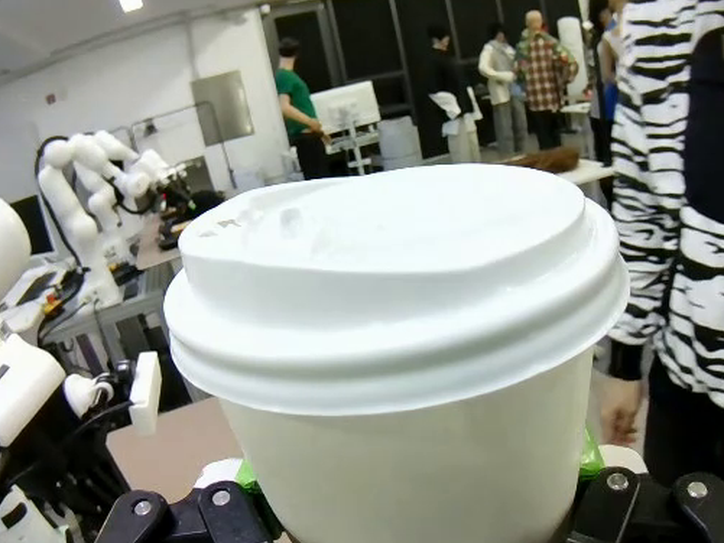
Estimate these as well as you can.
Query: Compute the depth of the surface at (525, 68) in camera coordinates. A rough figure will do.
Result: 4.43m
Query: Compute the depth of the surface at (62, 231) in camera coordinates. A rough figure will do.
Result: 1.93m
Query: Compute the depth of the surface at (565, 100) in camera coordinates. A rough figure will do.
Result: 4.39m
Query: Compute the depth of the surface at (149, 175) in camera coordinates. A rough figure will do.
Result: 2.17m
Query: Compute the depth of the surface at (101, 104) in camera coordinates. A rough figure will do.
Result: 5.47m
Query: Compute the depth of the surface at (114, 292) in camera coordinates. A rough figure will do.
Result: 2.08m
